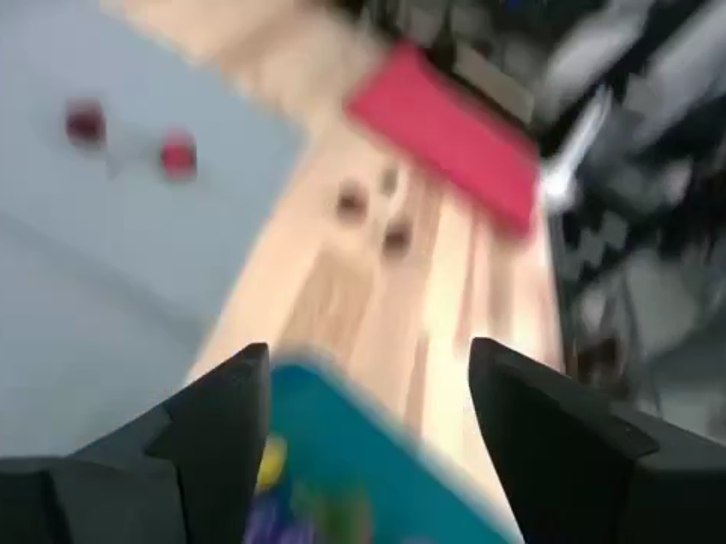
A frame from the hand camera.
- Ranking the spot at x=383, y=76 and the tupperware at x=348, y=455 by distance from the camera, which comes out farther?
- The spot at x=383, y=76.
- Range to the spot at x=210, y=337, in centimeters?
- 25.6cm.
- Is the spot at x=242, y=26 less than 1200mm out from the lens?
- Yes.
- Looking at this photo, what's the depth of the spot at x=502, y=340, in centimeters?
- 40.8cm.
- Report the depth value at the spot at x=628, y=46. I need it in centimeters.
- 65.1cm.
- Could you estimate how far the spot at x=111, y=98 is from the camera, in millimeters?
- 322mm.
